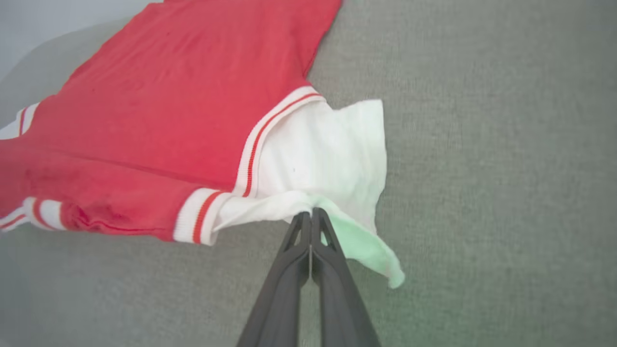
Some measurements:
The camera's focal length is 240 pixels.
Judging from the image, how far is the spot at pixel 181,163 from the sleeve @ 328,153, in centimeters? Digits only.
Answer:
12.0
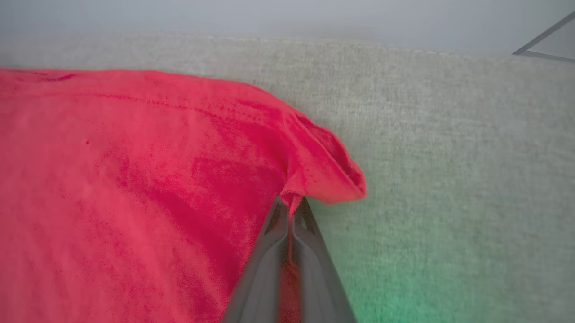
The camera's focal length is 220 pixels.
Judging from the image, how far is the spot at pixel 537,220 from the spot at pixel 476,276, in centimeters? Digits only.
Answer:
4.5
